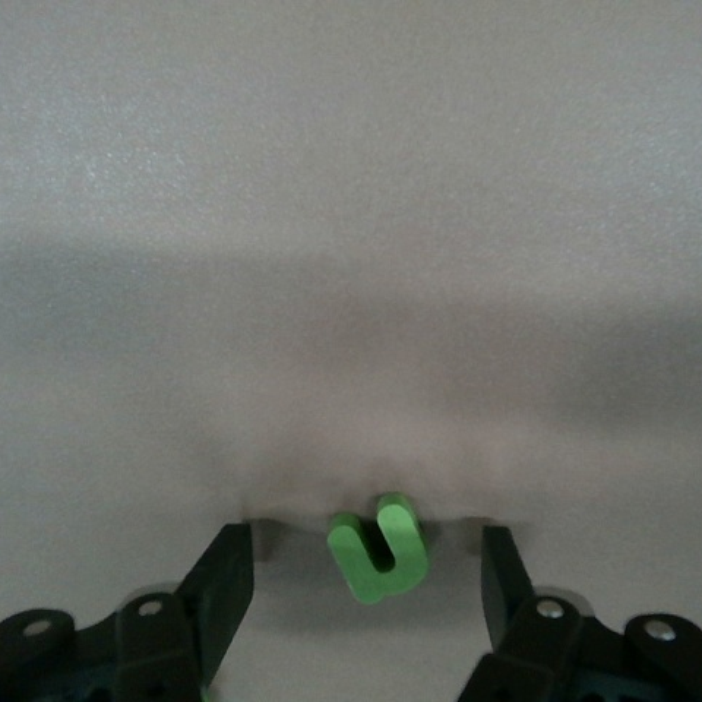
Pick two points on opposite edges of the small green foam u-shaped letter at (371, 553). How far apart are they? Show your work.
Actual size ≈ 2.3 cm
Edge pixels: (340, 566), (420, 533)
Apparent size = √((420 - 340)² + (566 - 533)²) = 87 px
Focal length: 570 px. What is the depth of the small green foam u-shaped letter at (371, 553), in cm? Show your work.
Depth = focal length · actual size / apparent size = 570 · 2.3 / 87 = 15.1 cm
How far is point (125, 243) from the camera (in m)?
0.142
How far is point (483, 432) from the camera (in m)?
0.151
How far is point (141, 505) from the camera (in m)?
0.154
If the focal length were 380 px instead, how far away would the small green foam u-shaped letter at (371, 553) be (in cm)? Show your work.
Depth = focal length · actual size / apparent size = 380 · 2.3 / 87 = 10.0 cm
